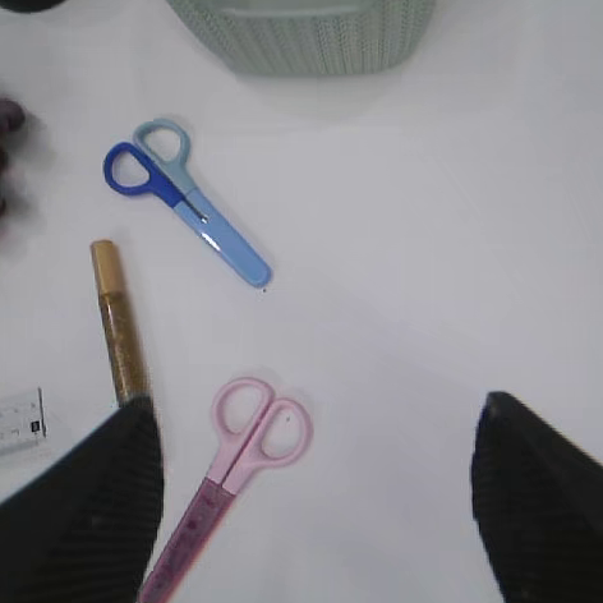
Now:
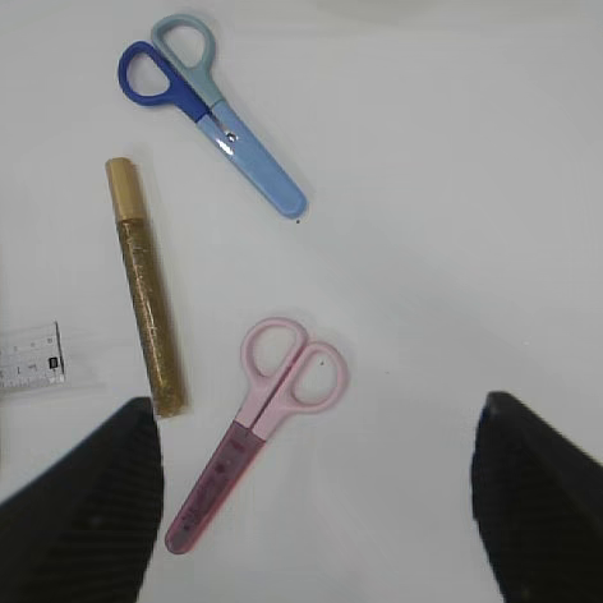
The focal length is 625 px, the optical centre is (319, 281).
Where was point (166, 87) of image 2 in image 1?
[146, 179]
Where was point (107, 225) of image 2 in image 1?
[89, 303]
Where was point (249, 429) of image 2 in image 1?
[220, 485]
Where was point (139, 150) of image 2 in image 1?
[121, 233]
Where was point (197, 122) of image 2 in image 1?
[173, 207]
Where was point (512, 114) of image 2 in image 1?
[446, 194]
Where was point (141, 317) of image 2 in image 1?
[118, 381]
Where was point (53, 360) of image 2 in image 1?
[35, 424]
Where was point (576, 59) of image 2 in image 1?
[496, 148]
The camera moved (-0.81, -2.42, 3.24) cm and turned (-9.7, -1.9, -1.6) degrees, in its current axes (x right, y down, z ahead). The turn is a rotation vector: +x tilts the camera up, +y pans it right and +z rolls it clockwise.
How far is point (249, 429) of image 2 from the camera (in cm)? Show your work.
Match in image 1: (220, 485)
Lens distortion: small
Without the rotation = (220, 485) rotated by (9.7, 1.9, 1.6) degrees = (241, 370)
Parallax in y = 370 - 429 = -59 px
Pixels from centre = 370 - 281 = 89 px
Depth = (focal length * move down - pixels from centre * move ahead) / parallax = (625 * (-2.42) - 89 * 3.24) / (-59) = (-1512.5 - 288.36) / (-59) = -1800.86 / (-59) = 30.5 cm
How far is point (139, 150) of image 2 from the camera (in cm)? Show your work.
Match in image 1: (121, 233)
Lens distortion: small
Without the rotation = (121, 233) rotated by (9.7, 1.9, 1.6) degrees = (141, 120)
Parallax in y = 120 - 150 = -30 px
Pixels from centre = 120 - 281 = -161 px
Depth = (focal length * move down - pixels from centre * move ahead) / parallax = (625 * (-2.42) - (-161) * 3.24) / (-30) = (-1512.5 - (-521.64)) / (-30) = -990.86 / (-30) = 33.0 cm
